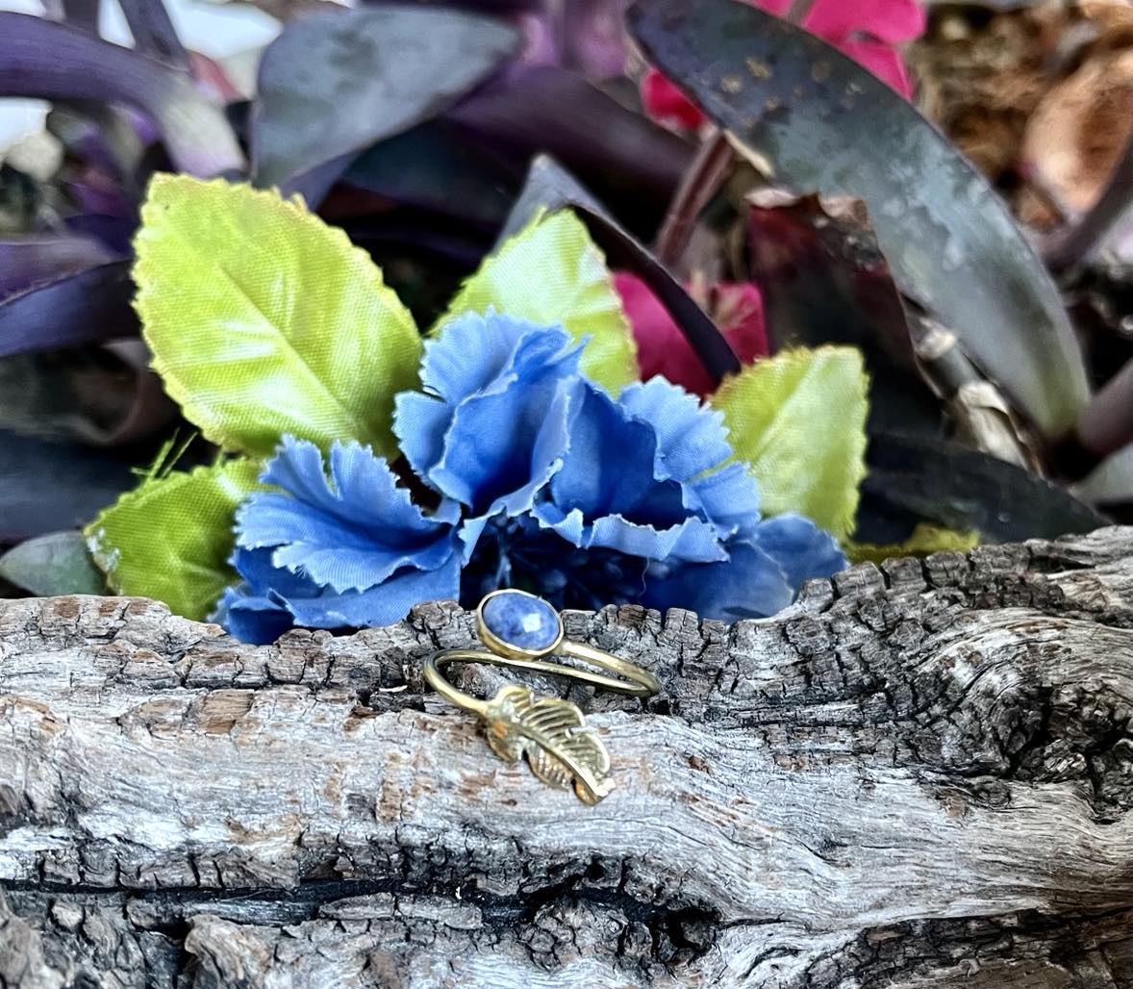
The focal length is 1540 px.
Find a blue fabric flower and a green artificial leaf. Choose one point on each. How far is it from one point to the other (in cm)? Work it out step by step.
Blue fabric flower: at (517, 502), depth ≈ 13.2 cm
Green artificial leaf: at (267, 319), depth ≈ 14.2 cm
Offset across the image ≈ 2.9 cm
Depth offset = 14.2 − 13.2 = 1.0 cm
Distance = √(offset across the image² + depth offset²) = √(2.9² + 1.0²) = 3.1 cm
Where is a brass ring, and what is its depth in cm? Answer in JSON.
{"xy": [528, 712], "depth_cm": 11.9}
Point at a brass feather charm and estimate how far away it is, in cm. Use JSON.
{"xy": [548, 741], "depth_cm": 11.7}
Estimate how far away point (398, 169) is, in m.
0.179
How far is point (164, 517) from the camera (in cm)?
14.1
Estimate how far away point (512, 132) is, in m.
0.183
